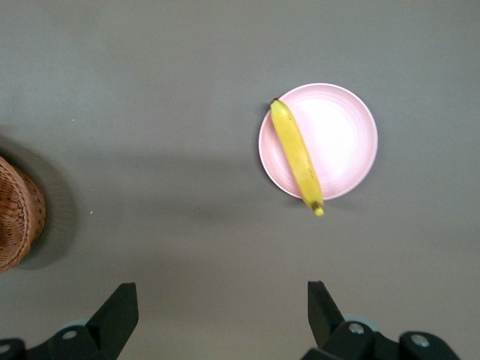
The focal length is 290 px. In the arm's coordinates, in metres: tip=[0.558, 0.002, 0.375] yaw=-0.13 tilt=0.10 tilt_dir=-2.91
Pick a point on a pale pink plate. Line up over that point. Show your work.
Pale pink plate: pixel (335, 123)
Spot straight below the gripper: (253, 182)
Error right in the image ≈ 0.144 m
Error up in the image ≈ 0.105 m
Image right, in the arm's axes = (cos(yaw), sin(yaw)) = (cos(-0.13), sin(-0.13)) = (0.992, -0.130)
Image up, in the arm's axes = (-sin(yaw), cos(yaw)) = (0.130, 0.992)
Move = error right × image right + error up × image up = 0.144 × (0.992, -0.130) + 0.105 × (0.130, 0.992) = (0.156, 0.085) m
Target = tip + move = (0.558, 0.002) + (0.156, 0.085) = (0.714, 0.087) m
Length of the move = √(0.156² + 0.085²) = 0.178 m
Lined up before moving (within 0.02 m)? 0.178 ≥ 0.02, so no
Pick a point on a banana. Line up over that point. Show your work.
Banana: pixel (283, 121)
Spot straight below the gripper: (253, 182)
Error right in the image ≈ 0.052 m
Error up in the image ≈ 0.107 m
Image right, in the arm's axes = (cos(yaw), sin(yaw)) = (cos(-0.13), sin(-0.13)) = (0.992, -0.130)
Image up, in the arm's axes = (-sin(yaw), cos(yaw)) = (0.130, 0.992)
Move = error right × image right + error up × image up = 0.052 × (0.992, -0.130) + 0.107 × (0.130, 0.992) = (0.065, 0.099) m
Target = tip + move = (0.558, 0.002) + (0.065, 0.099) = (0.623, 0.101) m
Length of the move = √(0.065² + 0.099²) = 0.118 m
Lined up before moving (within 0.02 m)? 0.118 ≥ 0.02, so no
